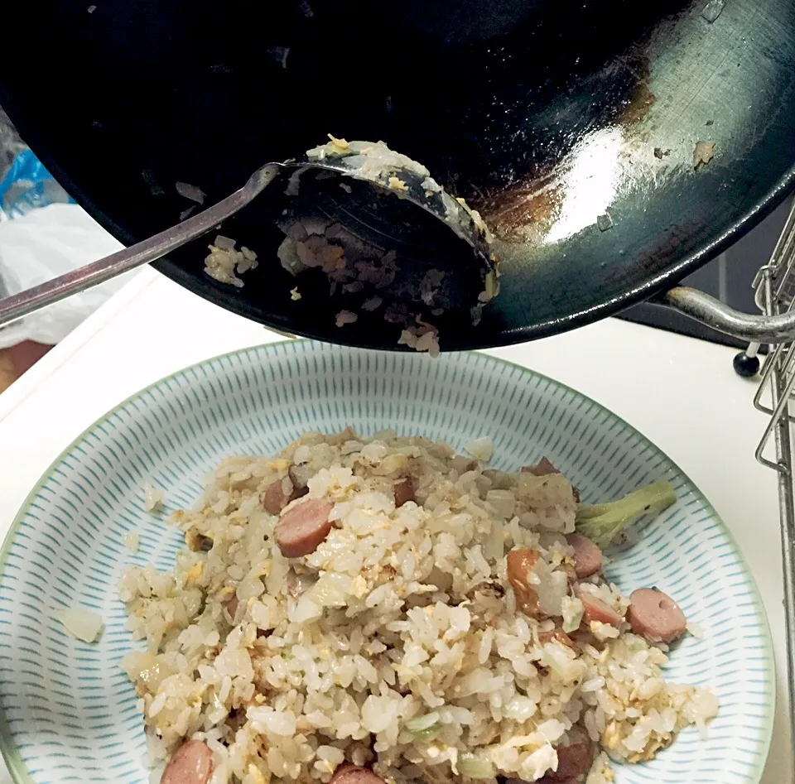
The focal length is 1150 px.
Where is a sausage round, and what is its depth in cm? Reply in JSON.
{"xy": [522, 582], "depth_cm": 36.1}
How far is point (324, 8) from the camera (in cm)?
34.1
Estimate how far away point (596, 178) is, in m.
0.339
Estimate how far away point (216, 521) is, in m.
0.393
